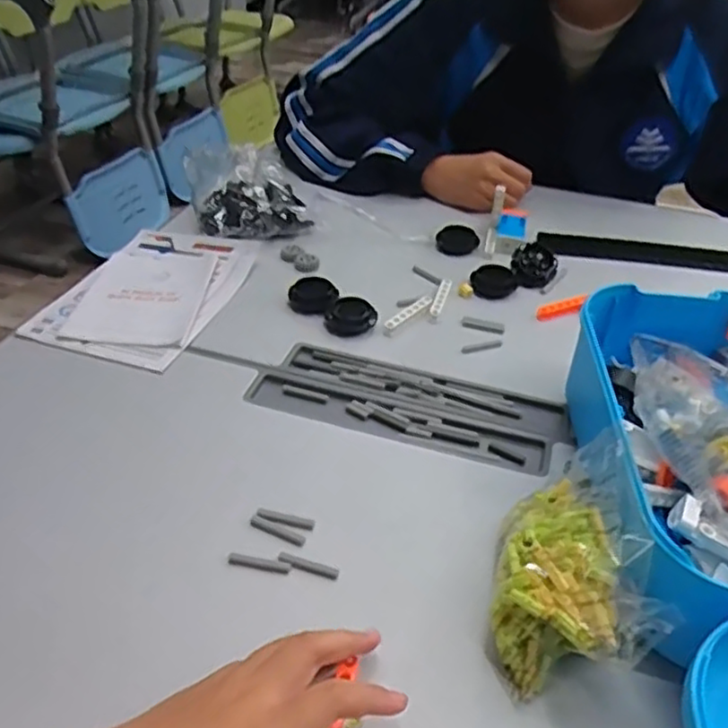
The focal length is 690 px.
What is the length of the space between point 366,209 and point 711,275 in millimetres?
379

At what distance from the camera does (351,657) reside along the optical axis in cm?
37.3

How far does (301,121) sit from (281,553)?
0.60 m

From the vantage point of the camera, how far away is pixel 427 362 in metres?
0.60

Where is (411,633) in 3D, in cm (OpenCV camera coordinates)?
(2.8, 15.9, 40.6)

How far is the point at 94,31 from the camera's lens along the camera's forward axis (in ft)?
6.08

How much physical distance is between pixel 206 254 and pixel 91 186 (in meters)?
1.05

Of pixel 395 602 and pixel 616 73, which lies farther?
pixel 616 73

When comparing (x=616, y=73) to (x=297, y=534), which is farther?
(x=616, y=73)

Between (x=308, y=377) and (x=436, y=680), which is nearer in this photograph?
(x=436, y=680)

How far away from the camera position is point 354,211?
0.76m

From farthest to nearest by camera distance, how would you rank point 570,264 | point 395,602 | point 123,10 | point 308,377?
point 123,10, point 570,264, point 308,377, point 395,602

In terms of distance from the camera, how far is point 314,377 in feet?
1.89

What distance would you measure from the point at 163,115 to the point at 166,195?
0.54 meters

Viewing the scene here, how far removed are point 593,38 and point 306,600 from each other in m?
0.71

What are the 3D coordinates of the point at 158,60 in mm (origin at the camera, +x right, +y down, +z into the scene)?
(-495, -731, 1655)

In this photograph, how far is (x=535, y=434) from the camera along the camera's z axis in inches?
21.03

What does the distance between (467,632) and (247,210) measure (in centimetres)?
47.9

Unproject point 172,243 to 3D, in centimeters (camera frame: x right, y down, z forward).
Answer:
(-19.8, -12.5, 71.1)

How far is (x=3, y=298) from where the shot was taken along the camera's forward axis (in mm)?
1663

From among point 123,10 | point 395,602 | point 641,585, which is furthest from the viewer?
point 123,10

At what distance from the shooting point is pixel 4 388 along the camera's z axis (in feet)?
1.78

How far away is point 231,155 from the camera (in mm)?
798
